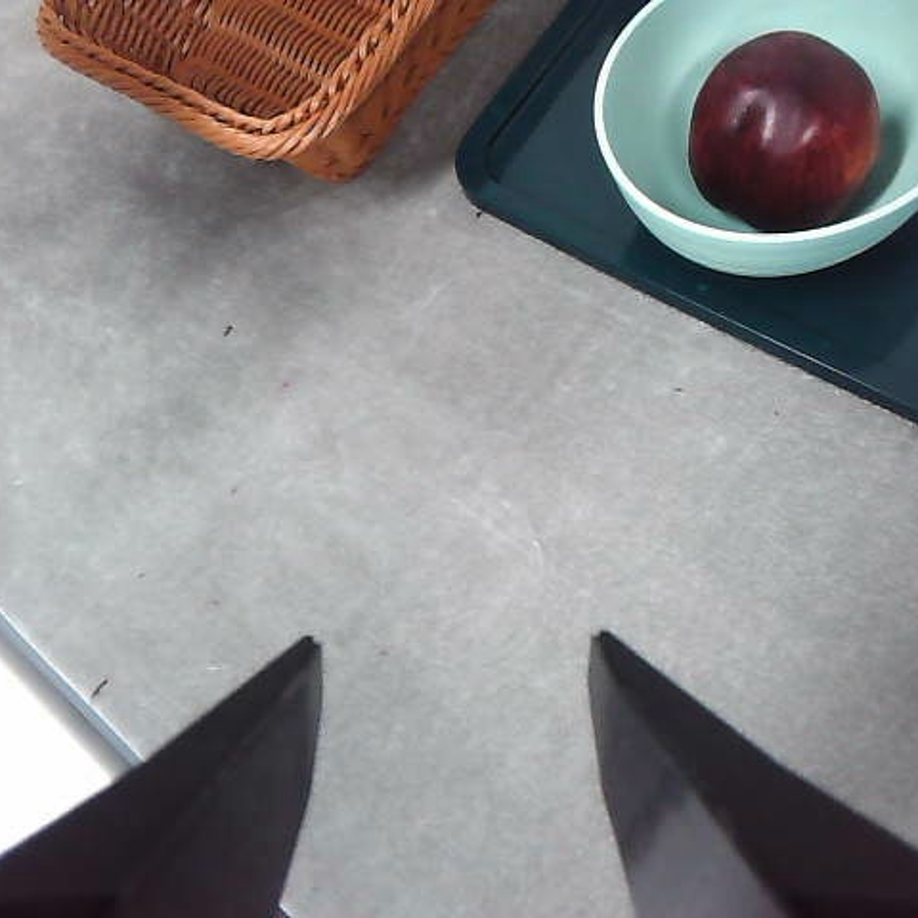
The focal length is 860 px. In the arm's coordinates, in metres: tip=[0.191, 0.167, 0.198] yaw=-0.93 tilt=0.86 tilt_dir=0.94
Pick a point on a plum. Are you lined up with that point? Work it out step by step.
Plum: at (781, 129)
Where the gripper would land if lowered vertically: (630, 776)
Gap right in the picture ≈ 0.071 m
Gap up in the picture ≈ 0.188 m
Picture right, in the arm's axes = (cos(yaw), sin(yaw)) = (cos(-0.93), sin(-0.93)) = (0.598, -0.802)
Picture up, in the arm's axes = (-sin(yaw), cos(yaw)) = (0.802, 0.598)
Move = gap right × picture right + gap up × picture up = 0.071 × (0.598, -0.802) + 0.188 × (0.802, 0.598) = (0.193, 0.055) m
Goal = tip + move = (0.191, 0.167) + (0.193, 0.055) = (0.384, 0.222) m
Length of the move = √(0.193² + 0.055²) = 0.201 m
Lined up (within 0.02 m)? 0.201 ≥ 0.02, so no
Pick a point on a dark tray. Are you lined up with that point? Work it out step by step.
Dark tray: at (896, 352)
Where the gripper would land if lowered vertically: (630, 776)
Gap right in the picture ≈ 0.101 m
Gap up in the picture ≈ 0.133 m
Picture right, in the arm's axes = (cos(yaw), sin(yaw)) = (cos(-0.93), sin(-0.93)) = (0.598, -0.802)
Picture up, in the arm's axes = (-sin(yaw), cos(yaw)) = (0.802, 0.598)
Move = gap right × picture right + gap up × picture up = 0.101 × (0.598, -0.802) + 0.133 × (0.802, 0.598) = (0.167, -0.001) m
Goal = tip + move = (0.191, 0.167) + (0.167, -0.001) = (0.358, 0.166) m
Length of the move = √(0.167² + (-0.001)²) = 0.167 m
Lined up (within 0.02 m)? 0.167 ≥ 0.02, so no
